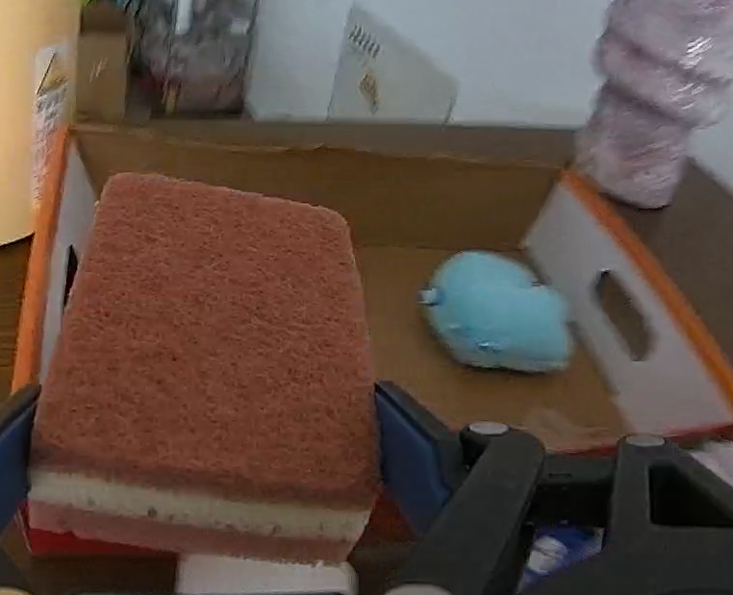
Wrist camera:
Give a pixel on a brown scouring sponge, and its distance along the optical axis in inches.

(207, 346), 5.4 inches

How far back from the lens is the light blue plush? Reply in plain English.

About 15.4 inches from the camera.

How far is the spot at pixel (463, 65) from me, looking through this camera? Reply in plain English.

I'd say 46.9 inches.

